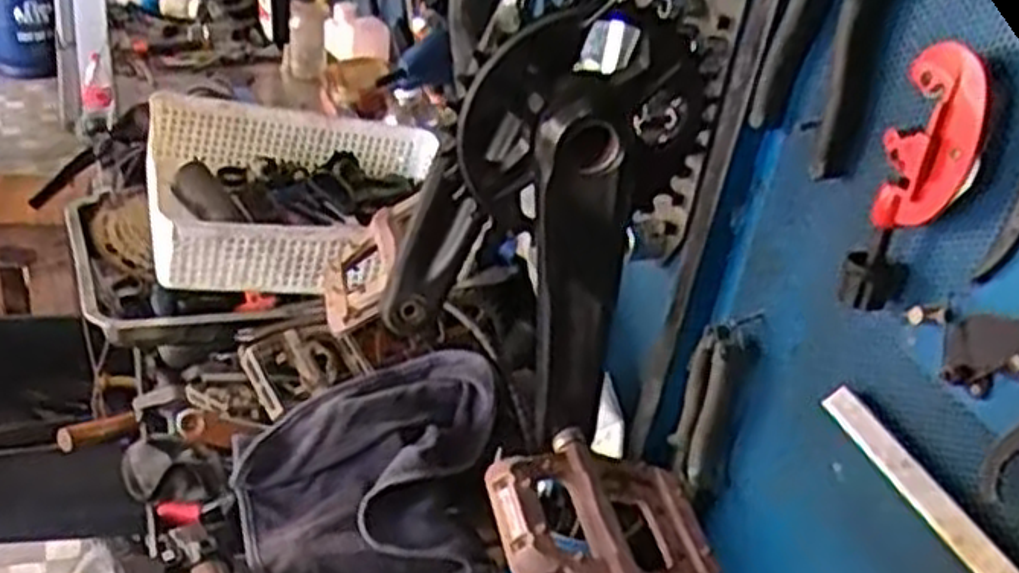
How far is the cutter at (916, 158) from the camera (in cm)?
57.0
